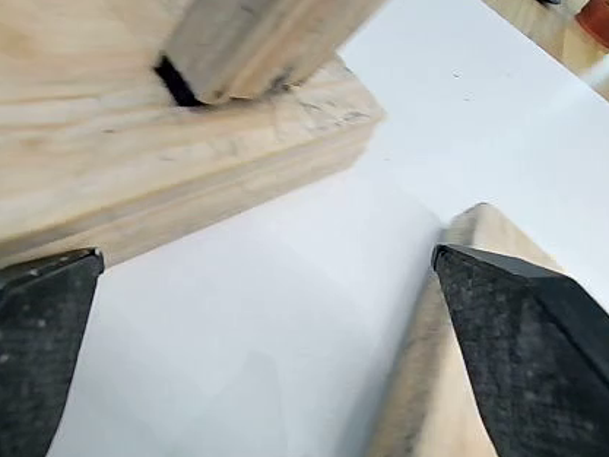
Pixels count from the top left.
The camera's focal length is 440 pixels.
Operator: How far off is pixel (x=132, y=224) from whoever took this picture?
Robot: Maybe 10.1cm.
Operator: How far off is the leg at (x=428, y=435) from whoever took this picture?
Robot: The leg at (x=428, y=435) sits about 10.1cm away.
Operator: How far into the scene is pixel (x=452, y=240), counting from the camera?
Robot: It's 16.7cm away.
